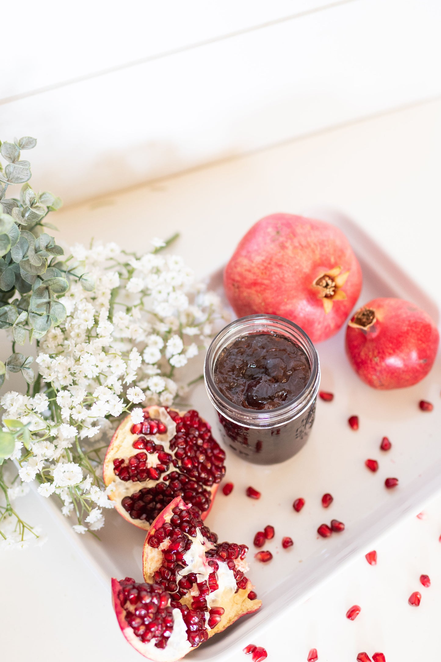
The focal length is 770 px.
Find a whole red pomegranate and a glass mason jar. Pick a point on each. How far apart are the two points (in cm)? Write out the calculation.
Whole red pomegranate: at (295, 273), depth ≈ 52.9 cm
Glass mason jar: at (265, 423), depth ≈ 47.1 cm
Gap in the image plane ≈ 9.9 cm
Depth gap = 52.9 − 47.1 = 5.8 cm
Straight-line distance = √(gap in the image plane² + depth gap²) = √(9.9² + 5.8²) = 11.5 cm
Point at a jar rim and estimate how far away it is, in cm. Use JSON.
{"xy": [267, 414], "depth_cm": 46.4}
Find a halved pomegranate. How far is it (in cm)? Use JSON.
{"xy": [163, 465], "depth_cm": 49.7}
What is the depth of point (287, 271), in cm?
53.0
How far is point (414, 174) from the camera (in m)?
0.648
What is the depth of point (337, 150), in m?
0.670
